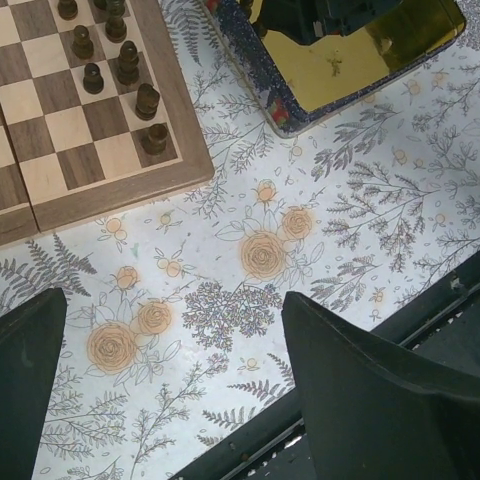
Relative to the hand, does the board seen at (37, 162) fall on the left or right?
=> left
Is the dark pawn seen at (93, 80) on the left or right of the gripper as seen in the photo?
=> left
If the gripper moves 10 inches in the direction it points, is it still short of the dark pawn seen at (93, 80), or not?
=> no
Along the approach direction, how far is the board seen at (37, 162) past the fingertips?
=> 6.9 inches
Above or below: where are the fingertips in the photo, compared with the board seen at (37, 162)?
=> below
